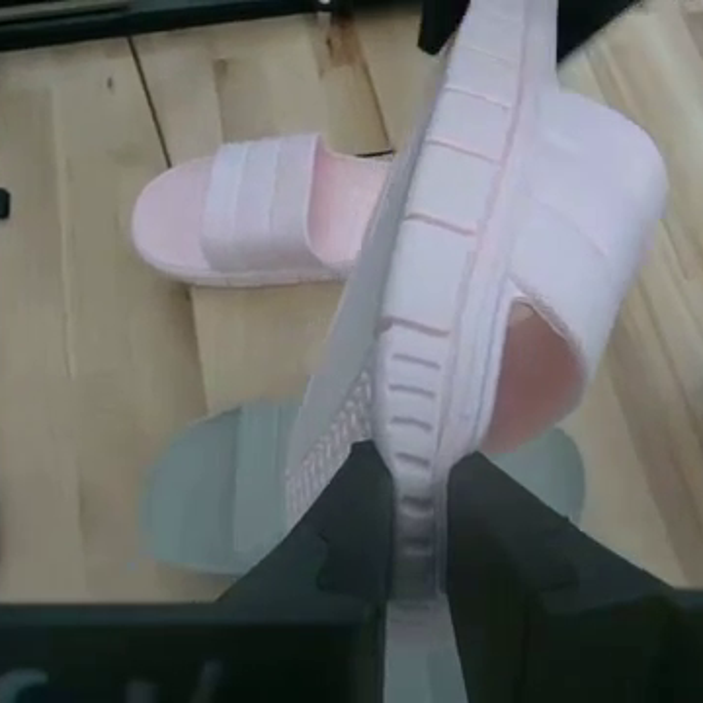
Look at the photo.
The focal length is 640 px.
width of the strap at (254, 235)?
68 millimetres.
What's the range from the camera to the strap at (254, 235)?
396 millimetres.
